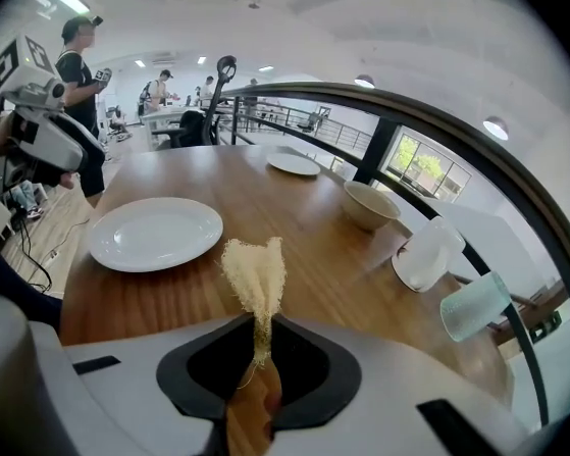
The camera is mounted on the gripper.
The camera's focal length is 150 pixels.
**Question:** Could you check if the surface at (335, 135) is closer to the camera than 800cm? Yes or no?
**Answer:** yes

**Question:** how far away is the surface at (209, 213) from the camera in this shot
Report lengths in cm.
**Answer:** 18.8cm

**Question:** Find the distance between the surface at (246, 196) and the camera. Report lengths in cm.
**Answer:** 26.5cm

**Question:** Depth to the surface at (375, 299), please. Report lengths in cm.
**Answer:** 16.6cm

